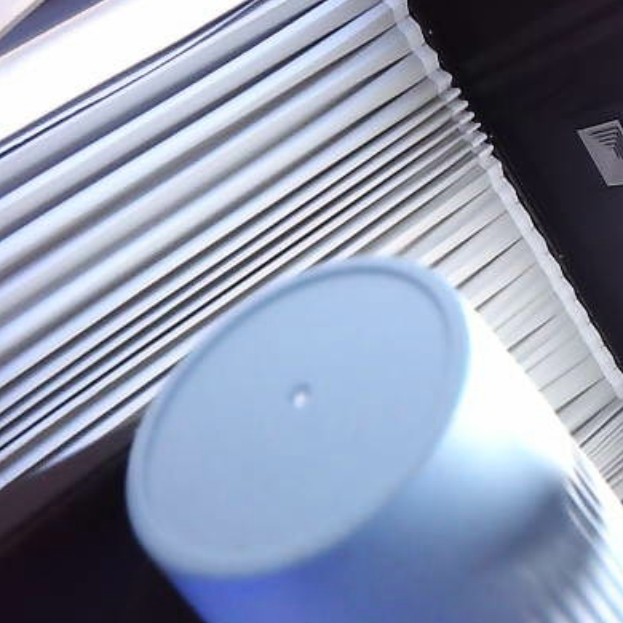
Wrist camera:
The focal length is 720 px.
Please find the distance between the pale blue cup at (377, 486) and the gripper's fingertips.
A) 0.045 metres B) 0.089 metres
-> A
